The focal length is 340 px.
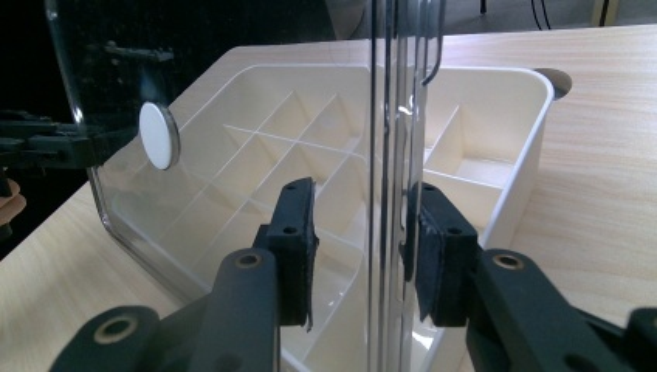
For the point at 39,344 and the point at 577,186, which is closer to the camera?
the point at 577,186

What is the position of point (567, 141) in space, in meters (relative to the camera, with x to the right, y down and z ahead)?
(0.171, -0.031, 0.238)

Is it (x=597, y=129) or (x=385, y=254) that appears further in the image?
(x=597, y=129)

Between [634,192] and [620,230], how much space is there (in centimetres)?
2.9

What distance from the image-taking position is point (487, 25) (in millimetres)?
1368

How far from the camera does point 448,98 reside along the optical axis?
23.3cm

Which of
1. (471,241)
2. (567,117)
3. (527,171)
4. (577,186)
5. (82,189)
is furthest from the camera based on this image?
(82,189)

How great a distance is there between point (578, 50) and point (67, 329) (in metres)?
0.537

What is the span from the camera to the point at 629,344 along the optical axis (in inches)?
2.29

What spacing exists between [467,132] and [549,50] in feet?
0.465

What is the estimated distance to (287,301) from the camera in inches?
3.04

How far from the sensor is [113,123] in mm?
249

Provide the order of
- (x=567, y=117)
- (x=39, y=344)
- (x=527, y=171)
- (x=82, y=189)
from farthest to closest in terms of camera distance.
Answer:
(x=82, y=189)
(x=39, y=344)
(x=567, y=117)
(x=527, y=171)

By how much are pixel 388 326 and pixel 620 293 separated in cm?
15.8

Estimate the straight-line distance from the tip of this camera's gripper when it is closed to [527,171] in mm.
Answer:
122

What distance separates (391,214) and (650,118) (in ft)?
0.833

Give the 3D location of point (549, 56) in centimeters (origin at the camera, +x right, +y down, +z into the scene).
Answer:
(19.7, -11.5, 29.8)

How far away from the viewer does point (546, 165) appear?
0.767ft

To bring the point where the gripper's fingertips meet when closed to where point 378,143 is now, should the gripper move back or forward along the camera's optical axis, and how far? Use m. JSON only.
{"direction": "back", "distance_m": 0.036}

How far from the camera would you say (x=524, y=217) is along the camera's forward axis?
217 mm

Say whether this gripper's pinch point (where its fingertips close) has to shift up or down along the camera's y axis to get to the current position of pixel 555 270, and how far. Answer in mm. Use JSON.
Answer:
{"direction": "down", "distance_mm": 42}

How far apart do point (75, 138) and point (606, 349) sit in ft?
1.065

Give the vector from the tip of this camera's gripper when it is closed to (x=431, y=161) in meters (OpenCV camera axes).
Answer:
(0.060, -0.022, 0.112)

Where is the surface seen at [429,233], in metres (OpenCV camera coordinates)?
(0.024, 0.011, 0.080)

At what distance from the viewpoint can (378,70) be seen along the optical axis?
7.1cm

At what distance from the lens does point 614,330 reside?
0.062 metres

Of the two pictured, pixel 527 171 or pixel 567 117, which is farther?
pixel 567 117
